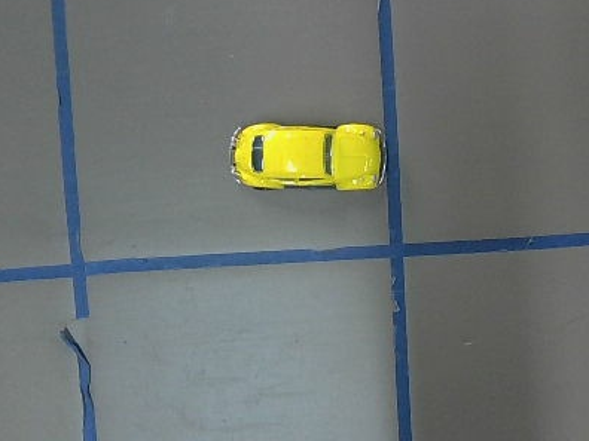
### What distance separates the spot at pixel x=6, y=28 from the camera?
54cm

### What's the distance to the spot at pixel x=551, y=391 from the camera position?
51cm

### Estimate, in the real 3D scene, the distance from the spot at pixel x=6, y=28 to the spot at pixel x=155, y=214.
17cm

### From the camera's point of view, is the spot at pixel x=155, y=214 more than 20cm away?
Yep

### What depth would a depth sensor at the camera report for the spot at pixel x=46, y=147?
54cm

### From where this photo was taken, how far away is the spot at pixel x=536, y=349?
51cm

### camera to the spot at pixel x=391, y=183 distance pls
52cm

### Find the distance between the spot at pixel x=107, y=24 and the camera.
53cm

